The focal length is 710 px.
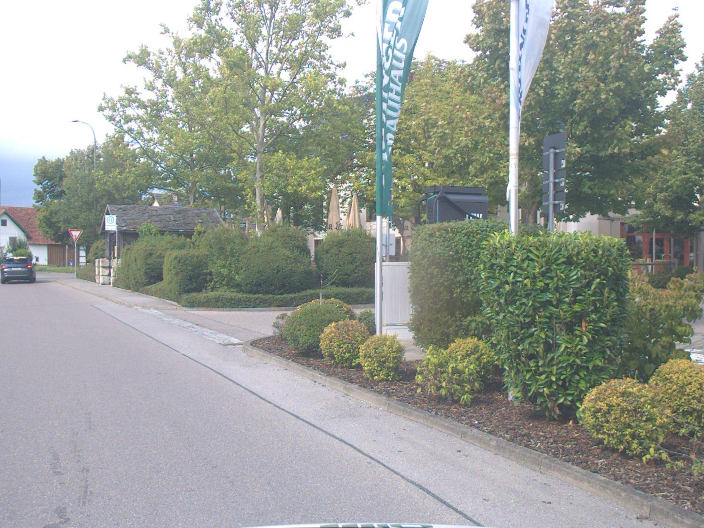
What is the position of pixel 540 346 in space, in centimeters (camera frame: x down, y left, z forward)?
(64, -152, 577)

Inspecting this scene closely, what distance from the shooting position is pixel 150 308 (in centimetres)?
2181

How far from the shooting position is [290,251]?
21412 mm

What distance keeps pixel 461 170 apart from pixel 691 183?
588 inches

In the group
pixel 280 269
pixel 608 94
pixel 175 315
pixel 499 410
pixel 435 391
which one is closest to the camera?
pixel 499 410

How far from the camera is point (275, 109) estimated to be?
28949 millimetres

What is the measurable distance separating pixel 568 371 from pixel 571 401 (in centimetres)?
28

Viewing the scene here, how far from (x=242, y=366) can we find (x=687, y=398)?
637 centimetres

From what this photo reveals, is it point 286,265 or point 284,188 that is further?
point 284,188

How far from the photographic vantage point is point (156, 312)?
2073 cm

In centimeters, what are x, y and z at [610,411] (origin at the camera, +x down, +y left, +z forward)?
(99, -183, 506)

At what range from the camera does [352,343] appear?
918 centimetres

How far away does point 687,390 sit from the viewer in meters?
5.62

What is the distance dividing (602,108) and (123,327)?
11252mm

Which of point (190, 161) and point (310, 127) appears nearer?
point (310, 127)

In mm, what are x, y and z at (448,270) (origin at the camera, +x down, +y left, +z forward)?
(76, -1165, 8609)

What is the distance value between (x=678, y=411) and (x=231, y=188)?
127ft

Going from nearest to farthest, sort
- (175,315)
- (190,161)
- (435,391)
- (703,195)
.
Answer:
(435,391) → (175,315) → (703,195) → (190,161)

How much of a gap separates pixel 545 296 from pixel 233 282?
53.3 ft

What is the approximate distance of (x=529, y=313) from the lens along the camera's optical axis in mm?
5805

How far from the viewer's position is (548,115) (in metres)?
13.6

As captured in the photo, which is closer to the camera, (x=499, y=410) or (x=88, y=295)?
(x=499, y=410)

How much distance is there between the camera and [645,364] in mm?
6663
